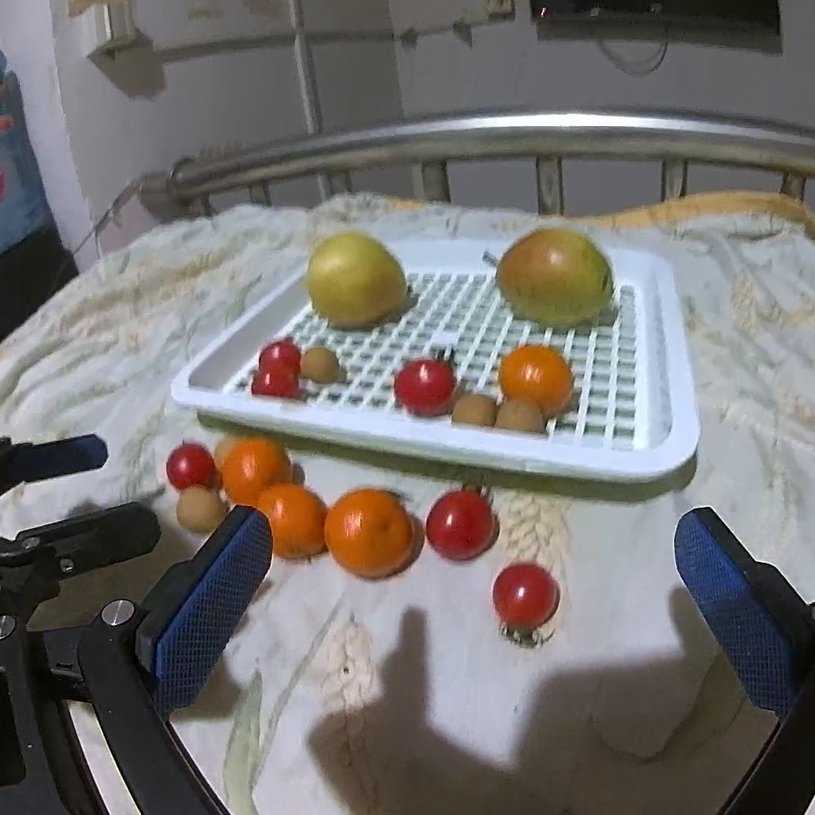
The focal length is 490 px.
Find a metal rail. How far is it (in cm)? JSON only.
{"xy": [679, 140], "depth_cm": 43.4}
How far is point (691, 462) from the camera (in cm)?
23.3
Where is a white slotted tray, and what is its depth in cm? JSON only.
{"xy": [631, 426], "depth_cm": 25.0}
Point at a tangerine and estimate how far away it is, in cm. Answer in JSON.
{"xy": [369, 532], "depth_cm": 18.8}
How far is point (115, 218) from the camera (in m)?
0.63
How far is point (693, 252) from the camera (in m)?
0.42
